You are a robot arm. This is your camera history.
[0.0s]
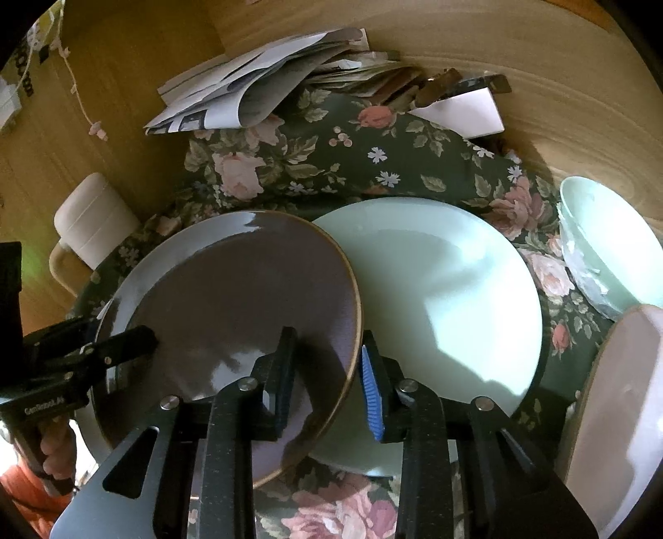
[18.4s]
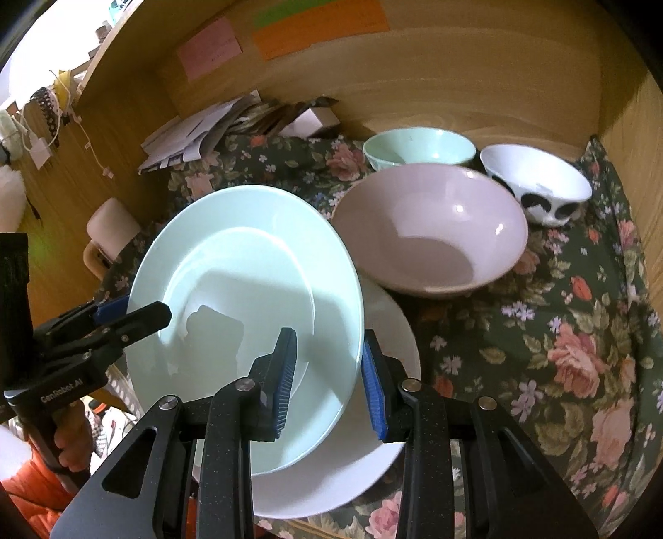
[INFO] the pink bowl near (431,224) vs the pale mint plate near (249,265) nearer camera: pale mint plate
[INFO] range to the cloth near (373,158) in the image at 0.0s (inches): 6.0
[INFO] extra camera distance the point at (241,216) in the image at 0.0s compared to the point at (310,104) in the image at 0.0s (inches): 2.0
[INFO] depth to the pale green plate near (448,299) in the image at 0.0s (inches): 5.8
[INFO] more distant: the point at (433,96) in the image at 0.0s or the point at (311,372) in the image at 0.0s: point at (433,96) in the image at 0.0s
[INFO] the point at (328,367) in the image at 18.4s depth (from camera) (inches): 4.7
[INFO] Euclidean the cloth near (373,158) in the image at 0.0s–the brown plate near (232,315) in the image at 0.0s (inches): 5.3
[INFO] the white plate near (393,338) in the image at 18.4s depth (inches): 5.9
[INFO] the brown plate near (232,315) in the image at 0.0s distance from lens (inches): 5.9
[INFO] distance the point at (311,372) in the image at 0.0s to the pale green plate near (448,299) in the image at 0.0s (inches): 3.8
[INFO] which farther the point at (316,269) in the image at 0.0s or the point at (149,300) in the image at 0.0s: point at (149,300) in the image at 0.0s
